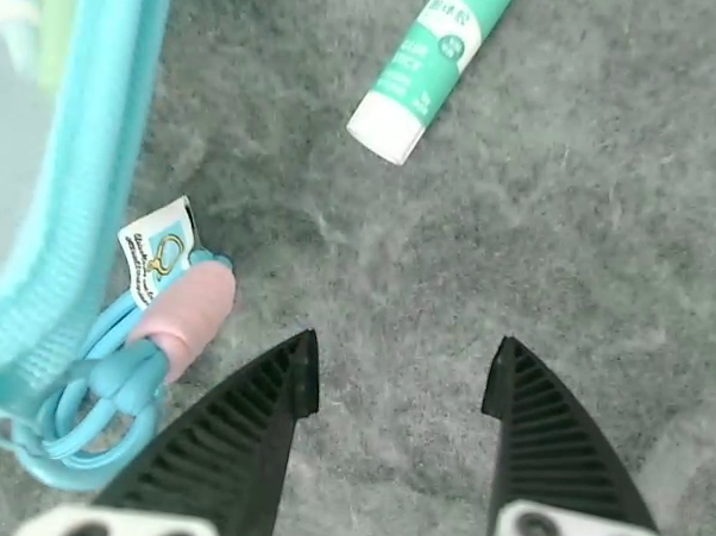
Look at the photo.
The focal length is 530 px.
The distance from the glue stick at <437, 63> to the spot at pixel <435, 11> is 1.4 cm.
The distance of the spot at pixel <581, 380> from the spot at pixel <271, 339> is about 10.1 cm.
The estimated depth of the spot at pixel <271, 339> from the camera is 17.6 cm.
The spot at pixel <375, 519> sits 17.9 cm from the camera.
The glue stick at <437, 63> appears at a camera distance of 15.0 cm.
